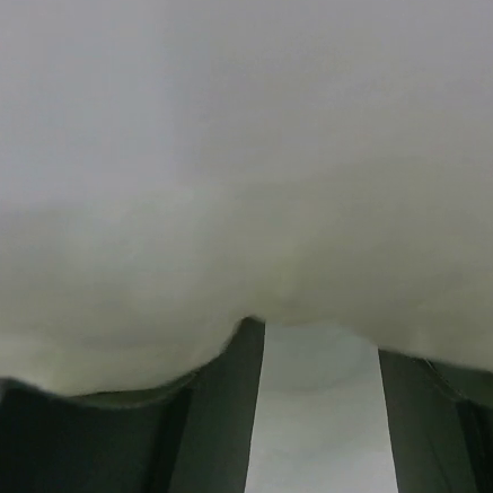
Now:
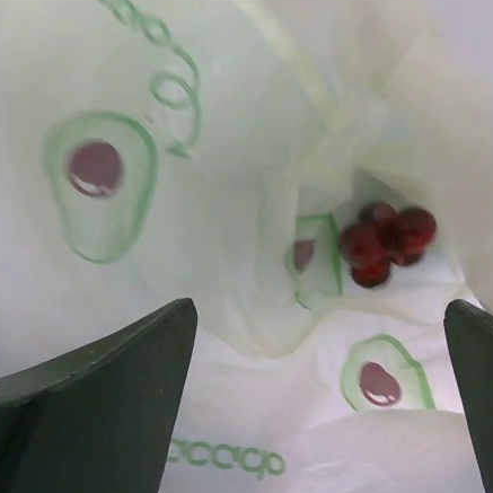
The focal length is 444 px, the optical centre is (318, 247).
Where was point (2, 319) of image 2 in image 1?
out of view
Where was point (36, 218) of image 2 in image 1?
out of view
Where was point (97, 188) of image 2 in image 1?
out of view
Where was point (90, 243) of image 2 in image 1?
out of view
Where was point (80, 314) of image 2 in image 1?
out of view
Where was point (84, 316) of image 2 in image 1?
out of view
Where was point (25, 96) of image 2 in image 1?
out of view
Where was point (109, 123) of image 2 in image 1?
out of view
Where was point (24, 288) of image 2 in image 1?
out of view
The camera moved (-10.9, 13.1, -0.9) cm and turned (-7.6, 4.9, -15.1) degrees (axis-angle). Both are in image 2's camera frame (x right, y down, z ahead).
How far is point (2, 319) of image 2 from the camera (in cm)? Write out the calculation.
In image 1: out of view, so can't triangulate
Depth ≈ 21.5 cm
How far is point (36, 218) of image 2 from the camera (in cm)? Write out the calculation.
In image 1: out of view, so can't triangulate
Depth ≈ 20.0 cm
